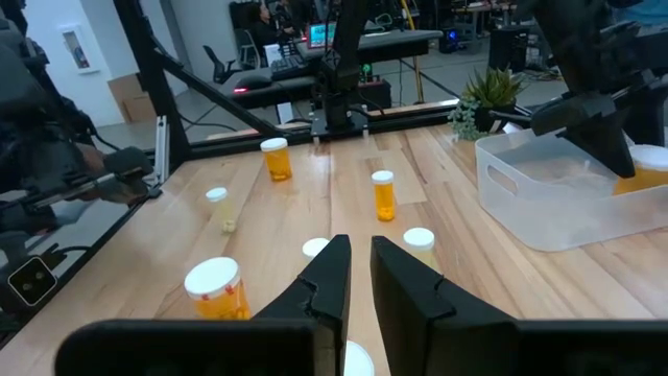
Along the camera's viewing axis, the spot at [591, 187] is 43.2 centimeters out.
The depth at the spot at [643, 279] is 29.6 centimeters.
In camera coordinates, the spot at [585, 314] has a depth of 27.3 centimeters.
Taking depth into account, the spot at [585, 314] and the spot at [591, 187] are 22.9 centimeters apart.
From the lens, the spot at [551, 64] is about 37.3 centimeters away.
The spot at [339, 146] sits 69.7 centimeters from the camera.
Comparing the spot at [609, 198] with the spot at [134, 228], the nearer to the camera is the spot at [609, 198].
